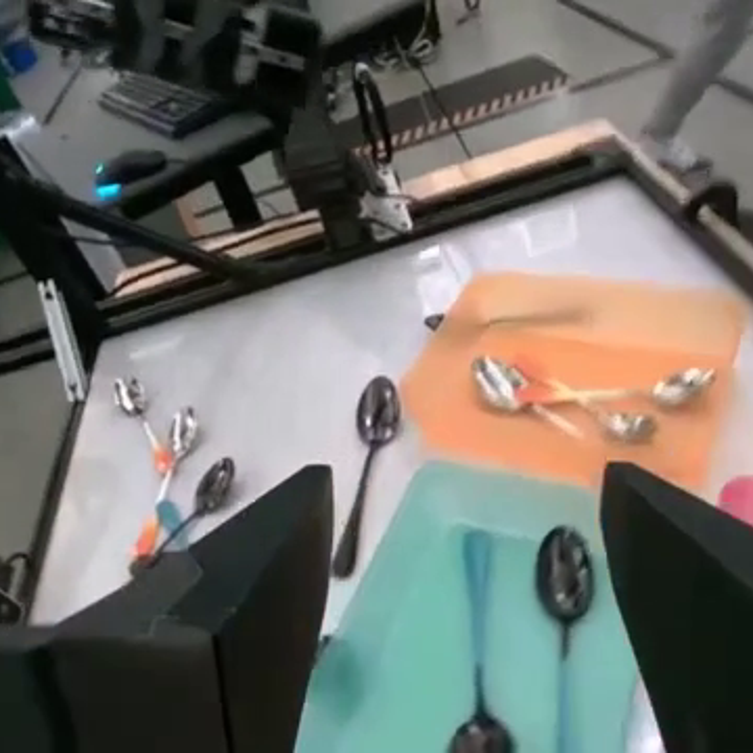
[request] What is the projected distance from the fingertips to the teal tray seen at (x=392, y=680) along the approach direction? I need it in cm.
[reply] 27.4 centimetres
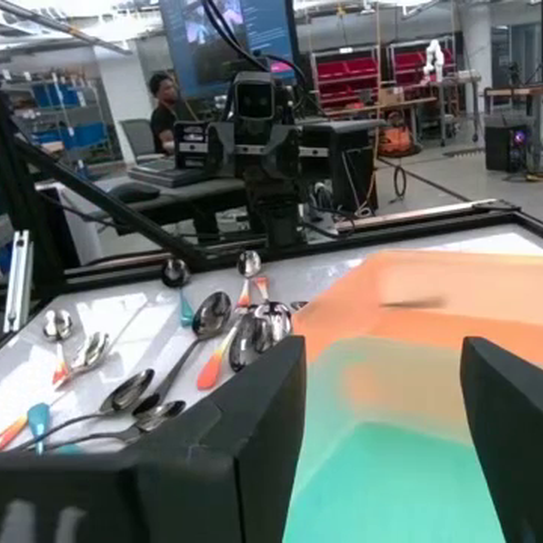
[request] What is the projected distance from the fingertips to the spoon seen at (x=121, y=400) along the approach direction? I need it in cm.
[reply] 22.8 centimetres
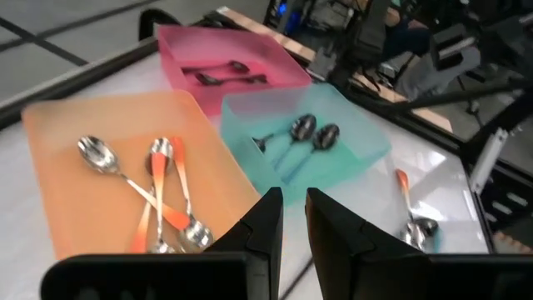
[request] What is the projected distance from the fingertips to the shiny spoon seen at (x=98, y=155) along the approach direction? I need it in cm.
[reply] 20.0 centimetres
